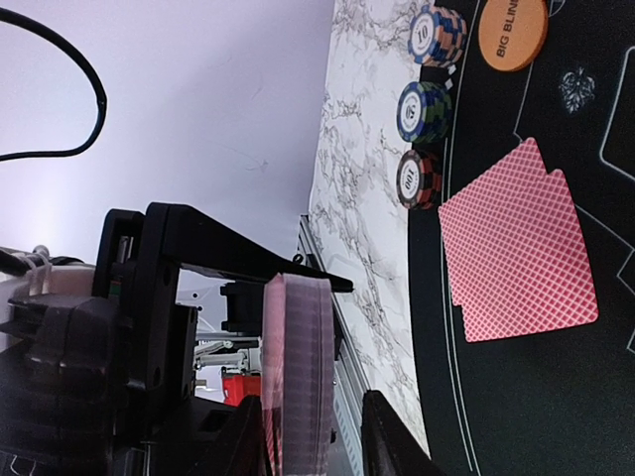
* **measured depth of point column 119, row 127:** 53 cm
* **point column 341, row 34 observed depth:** 41 cm
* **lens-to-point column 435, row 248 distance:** 21 cm
